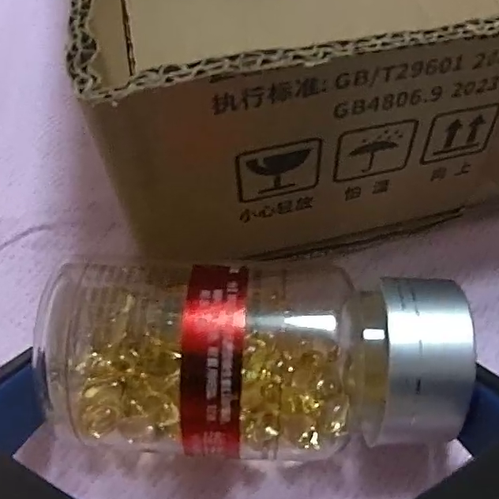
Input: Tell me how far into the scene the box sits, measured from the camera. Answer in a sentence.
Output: It's 5.2 inches away.
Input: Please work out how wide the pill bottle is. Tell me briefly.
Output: The pill bottle: about 1.6 inches.
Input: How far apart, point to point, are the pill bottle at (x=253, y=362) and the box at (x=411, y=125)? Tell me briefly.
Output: roughly 2.6 inches
